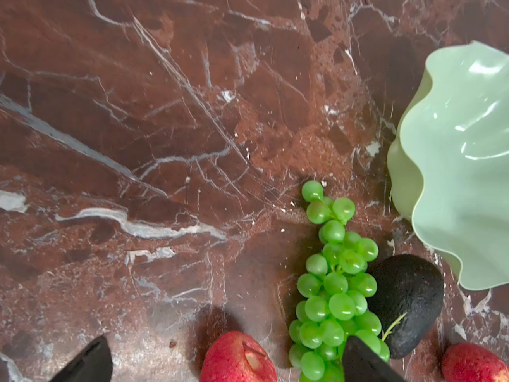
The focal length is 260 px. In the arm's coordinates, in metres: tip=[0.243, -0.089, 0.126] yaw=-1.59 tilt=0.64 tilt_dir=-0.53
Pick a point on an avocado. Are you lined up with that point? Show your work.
Avocado: at (410, 279)
Where the gripper would land if lowered vertically: (171, 285)
Offset right in the picture ≈ 0.203 m
Offset up in the picture ≈ -0.001 m
Picture right, in the arm's axes = (cos(yaw), sin(yaw)) = (cos(-1.59), sin(-1.59)) = (-0.019, -1.000)
Picture up, in the arm's axes = (-sin(yaw), cos(yaw)) = (1.000, -0.019)
Move = offset right * picture right + offset up * picture up = 0.203 * (-0.019, -1.000) + (-0.001) * (1.000, -0.019) = (-0.005, -0.203) m
New position = tip + move = (0.243, -0.089) + (-0.005, -0.203) = (0.238, -0.292) m
Distance to move = sqrt((-0.005)^2 + (-0.203)^2) = 0.203 m
Lined up (within 0.02 m)? 0.203 >= 0.02, so no
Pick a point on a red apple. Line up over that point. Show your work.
Red apple: at (239, 374)
Where the gripper would land if lowered vertically: (171, 285)
Offset right in the picture ≈ 0.038 m
Offset up in the picture ≈ -0.048 m
Picture right, in the arm's axes = (cos(yaw), sin(yaw)) = (cos(-1.59), sin(-1.59)) = (-0.019, -1.000)
Picture up, in the arm's axes = (-sin(yaw), cos(yaw)) = (1.000, -0.019)
Move = offset right * picture right + offset up * picture up = 0.038 * (-0.019, -1.000) + (-0.048) * (1.000, -0.019) = (-0.049, -0.037) m
New position = tip + move = (0.243, -0.089) + (-0.049, -0.037) = (0.194, -0.126) m
Distance to move = sqrt((-0.049)^2 + (-0.037)^2) = 0.061 m
Lined up to begin with (within 0.02 m)? 0.061 >= 0.02, so no
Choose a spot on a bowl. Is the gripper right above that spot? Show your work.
Bowl: at (474, 187)
Where the gripper would land if lowered vertically: (171, 285)
Offset right in the picture ≈ 0.364 m
Offset up in the picture ≈ 0.087 m
Picture right, in the arm's axes = (cos(yaw), sin(yaw)) = (cos(-1.59), sin(-1.59)) = (-0.019, -1.000)
Picture up, in the arm's axes = (-sin(yaw), cos(yaw)) = (1.000, -0.019)
Move = offset right * picture right + offset up * picture up = 0.364 * (-0.019, -1.000) + 0.087 * (1.000, -0.019) = (0.080, -0.366) m
New position = tip + move = (0.243, -0.089) + (0.080, -0.366) = (0.323, -0.455) m
Distance to move = sqrt(0.080^2 + (-0.366)^2) = 0.375 m
Lined up (within 0.02 m)? 0.375 >= 0.02, so no
